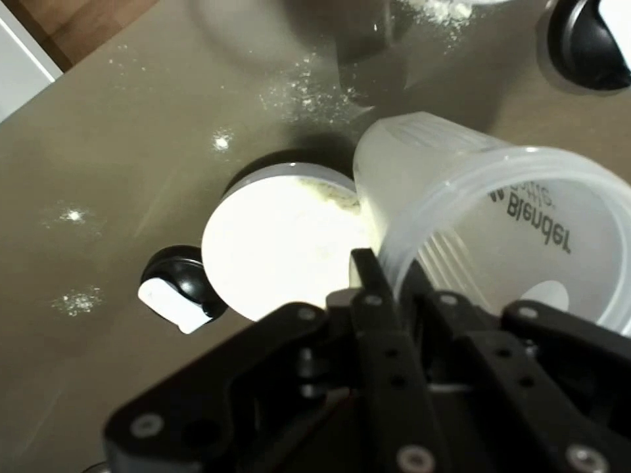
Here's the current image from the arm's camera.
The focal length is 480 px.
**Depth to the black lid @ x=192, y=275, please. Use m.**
0.479 meters

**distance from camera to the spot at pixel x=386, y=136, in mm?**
268 millimeters

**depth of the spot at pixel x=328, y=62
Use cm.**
39.7 centimeters

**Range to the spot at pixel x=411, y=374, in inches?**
3.6 inches

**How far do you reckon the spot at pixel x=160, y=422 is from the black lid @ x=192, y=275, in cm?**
40.6 centimeters

